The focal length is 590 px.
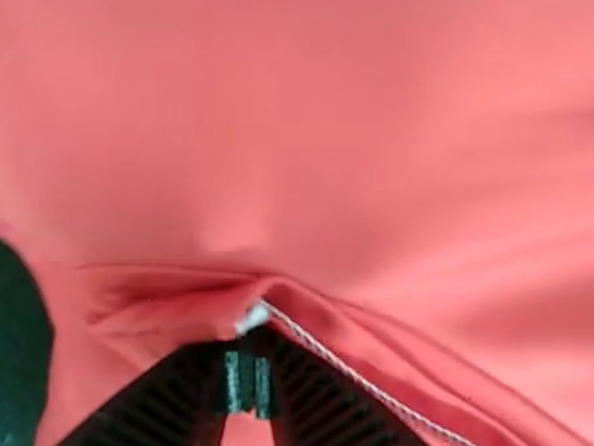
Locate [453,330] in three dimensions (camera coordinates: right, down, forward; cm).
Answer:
(3.4, 2.3, 12.9)

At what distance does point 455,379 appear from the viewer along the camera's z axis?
0.439ft

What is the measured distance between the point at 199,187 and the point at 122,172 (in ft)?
0.047

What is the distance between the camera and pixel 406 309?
12.8 cm

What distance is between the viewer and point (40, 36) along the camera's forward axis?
0.325ft

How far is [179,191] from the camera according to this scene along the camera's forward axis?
11.4 cm

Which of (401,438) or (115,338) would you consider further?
(115,338)

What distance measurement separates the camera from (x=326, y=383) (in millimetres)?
109

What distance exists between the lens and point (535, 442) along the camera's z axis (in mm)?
139

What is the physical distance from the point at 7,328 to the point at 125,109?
0.067 metres

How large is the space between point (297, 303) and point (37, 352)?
0.065m

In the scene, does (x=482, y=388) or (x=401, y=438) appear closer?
(x=401, y=438)

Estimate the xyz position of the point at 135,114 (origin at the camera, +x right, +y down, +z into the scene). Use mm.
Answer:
(-28, -19, 106)

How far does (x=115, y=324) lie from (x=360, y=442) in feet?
0.202

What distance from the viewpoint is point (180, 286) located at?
12.6cm

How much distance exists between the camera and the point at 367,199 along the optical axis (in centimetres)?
11.4

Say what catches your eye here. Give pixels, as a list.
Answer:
- red shirt (291,93)
